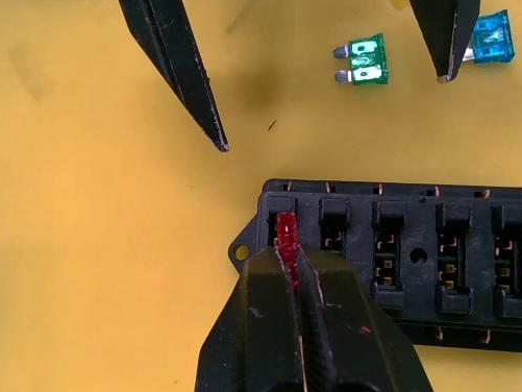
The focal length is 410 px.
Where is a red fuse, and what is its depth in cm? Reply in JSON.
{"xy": [285, 249], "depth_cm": 10.2}
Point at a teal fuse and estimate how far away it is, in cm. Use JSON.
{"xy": [492, 38], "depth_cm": 14.3}
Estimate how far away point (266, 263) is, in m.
0.084
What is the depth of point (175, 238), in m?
0.147
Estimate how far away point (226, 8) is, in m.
0.162
